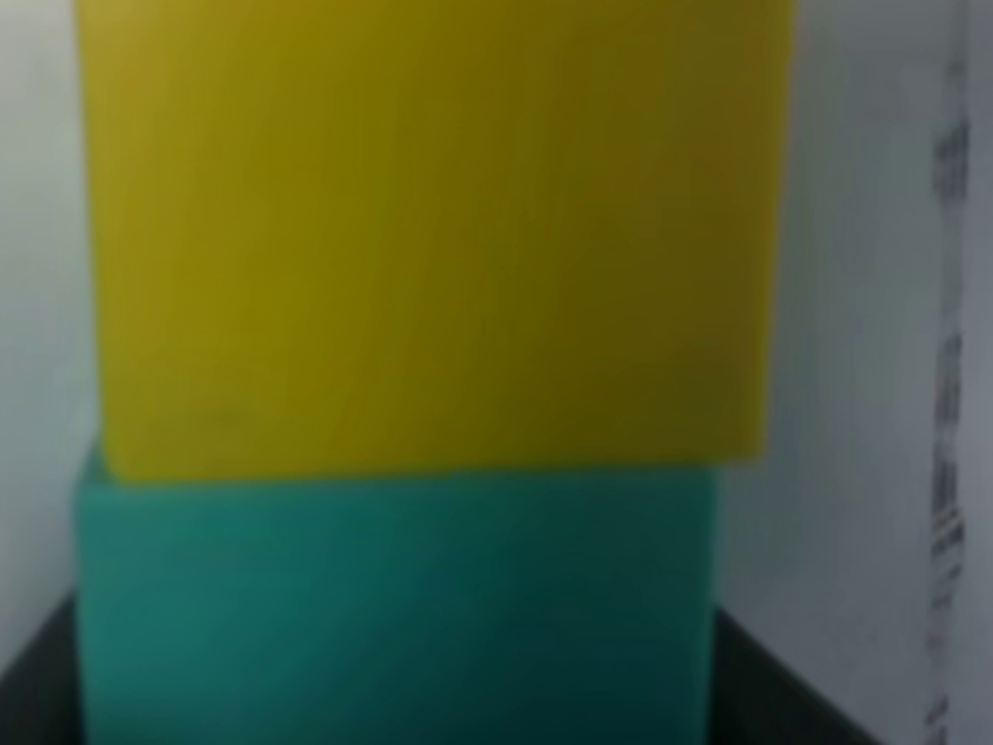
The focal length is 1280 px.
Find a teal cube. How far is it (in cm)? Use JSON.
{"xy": [390, 632], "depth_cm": 8.8}
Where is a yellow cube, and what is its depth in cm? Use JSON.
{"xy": [433, 131], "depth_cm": 7.8}
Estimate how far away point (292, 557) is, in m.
0.086
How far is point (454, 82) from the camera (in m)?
0.077
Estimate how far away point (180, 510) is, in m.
0.085
